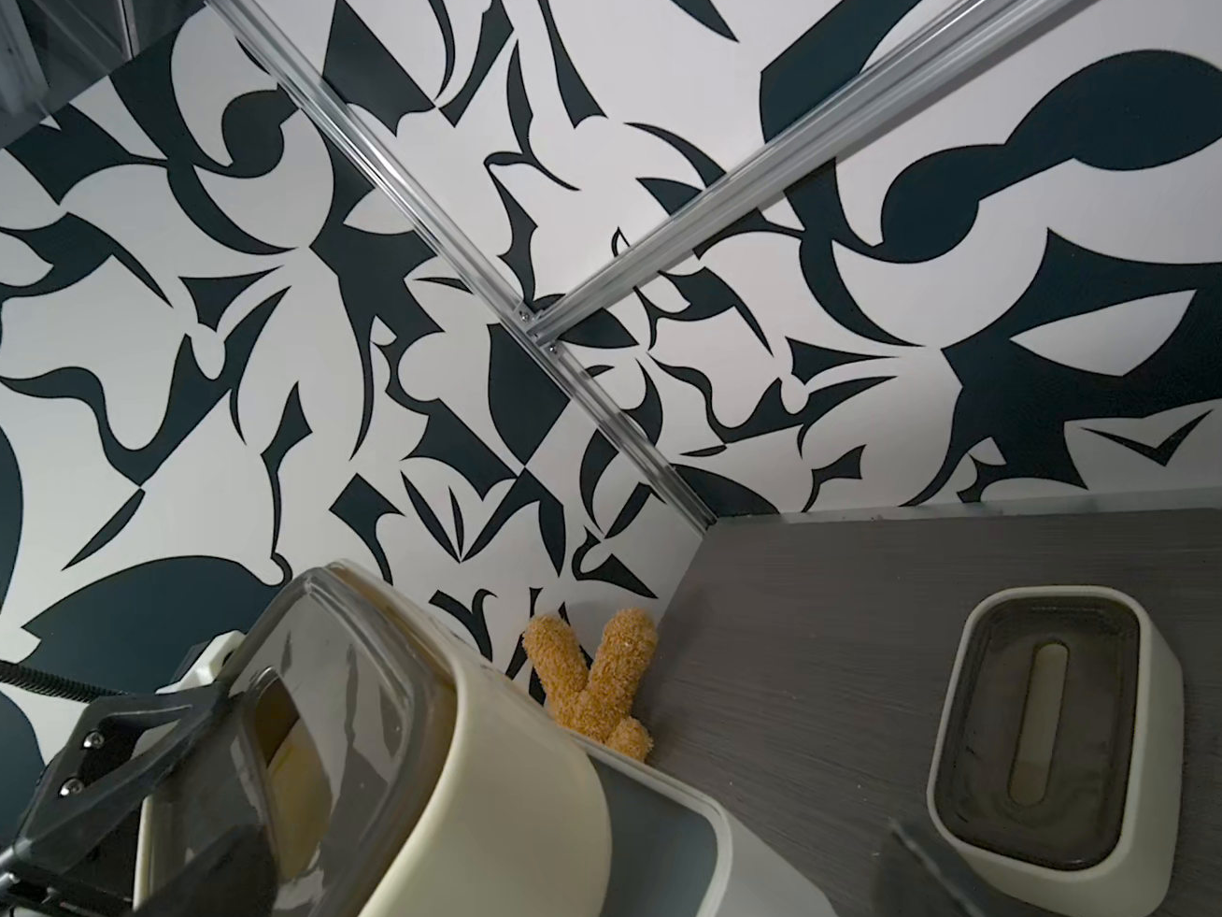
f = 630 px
If the two objects were slid sideways until they lined up along the camera's line of sight, which would block the other from view, the brown plush bunny or the dark lid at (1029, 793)?
=> the dark lid
In a re-render with exponential distance fog, which would show weaker contrast, the dark lid or the brown plush bunny?
=> the brown plush bunny
Which horizontal direction in the image must a gripper holding the brown plush bunny go to deliver it to the dark lid, left or right?
=> right
If you counted objects on each side of the photo's vertical midline, which side's count, right or left, would leave out the dark lid?
=> left
